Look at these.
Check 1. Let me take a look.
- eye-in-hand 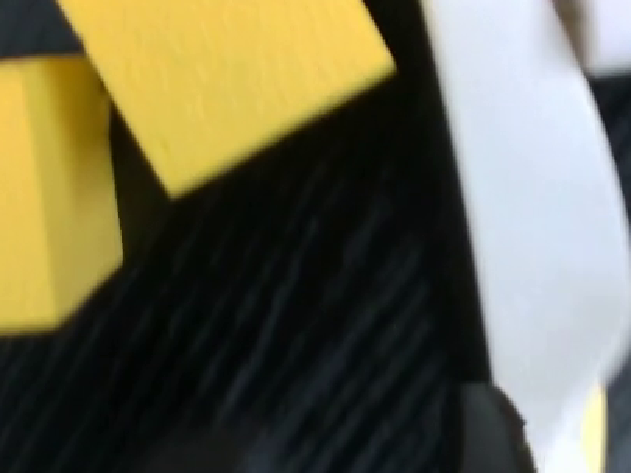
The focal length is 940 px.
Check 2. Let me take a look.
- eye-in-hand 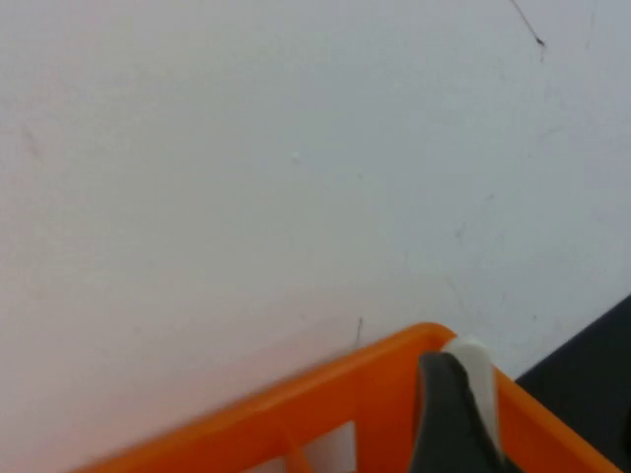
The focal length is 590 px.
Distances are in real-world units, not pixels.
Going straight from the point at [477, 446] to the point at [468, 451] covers 0.2 centimetres.
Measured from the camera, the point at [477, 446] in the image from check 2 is 7.7 centimetres away.
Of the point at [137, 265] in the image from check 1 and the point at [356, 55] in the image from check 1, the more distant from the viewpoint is the point at [137, 265] in the image from check 1.
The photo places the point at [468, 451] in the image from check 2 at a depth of 7.6 centimetres.
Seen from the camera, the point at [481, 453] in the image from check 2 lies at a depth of 7.6 centimetres.
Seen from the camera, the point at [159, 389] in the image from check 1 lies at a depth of 16.3 centimetres.
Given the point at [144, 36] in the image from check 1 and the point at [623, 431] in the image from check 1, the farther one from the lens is the point at [623, 431] in the image from check 1.
